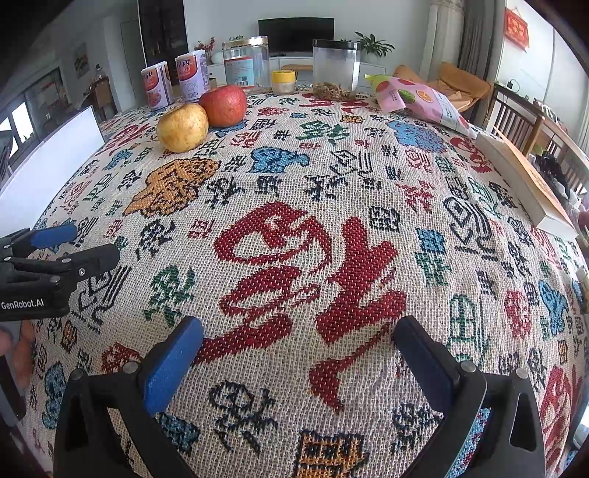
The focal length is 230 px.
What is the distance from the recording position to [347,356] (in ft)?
0.327

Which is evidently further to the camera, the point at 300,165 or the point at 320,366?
the point at 300,165

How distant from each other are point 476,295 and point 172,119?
308 mm

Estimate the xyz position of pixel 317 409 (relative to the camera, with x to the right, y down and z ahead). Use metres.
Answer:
(0.009, 0.071, 0.085)

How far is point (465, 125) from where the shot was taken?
10.54 inches

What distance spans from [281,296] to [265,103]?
1.107ft

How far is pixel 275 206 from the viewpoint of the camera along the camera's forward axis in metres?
0.160

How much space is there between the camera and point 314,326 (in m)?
0.109

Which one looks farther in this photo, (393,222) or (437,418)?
(393,222)

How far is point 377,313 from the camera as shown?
112 mm

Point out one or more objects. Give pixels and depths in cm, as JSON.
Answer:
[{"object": "yellow fruit", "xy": [182, 127], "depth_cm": 18.9}]

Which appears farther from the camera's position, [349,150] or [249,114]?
[249,114]

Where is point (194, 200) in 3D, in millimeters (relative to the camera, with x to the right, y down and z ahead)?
(-84, -43, 167)

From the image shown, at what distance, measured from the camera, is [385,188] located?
0.514ft

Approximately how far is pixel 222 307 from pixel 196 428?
0.067 meters

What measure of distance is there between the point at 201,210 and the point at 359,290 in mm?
126

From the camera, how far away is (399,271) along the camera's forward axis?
127 mm

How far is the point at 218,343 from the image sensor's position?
0.339 ft
